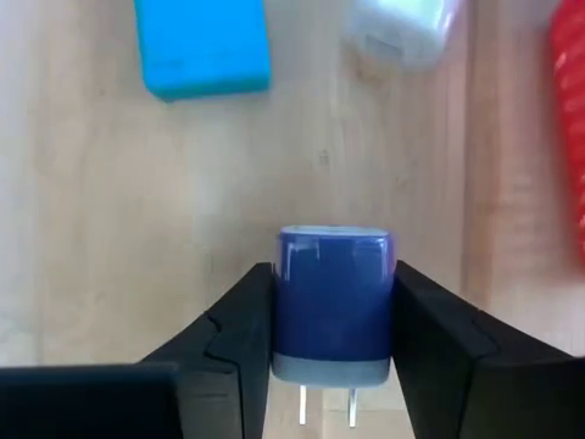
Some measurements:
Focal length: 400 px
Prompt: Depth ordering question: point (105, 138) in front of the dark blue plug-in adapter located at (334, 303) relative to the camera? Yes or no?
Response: no

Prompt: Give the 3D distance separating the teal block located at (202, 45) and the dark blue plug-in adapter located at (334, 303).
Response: 79 millimetres

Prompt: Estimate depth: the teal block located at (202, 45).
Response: 111 millimetres

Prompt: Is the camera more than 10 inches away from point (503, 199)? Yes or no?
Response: no

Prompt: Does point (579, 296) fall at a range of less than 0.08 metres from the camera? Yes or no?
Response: no

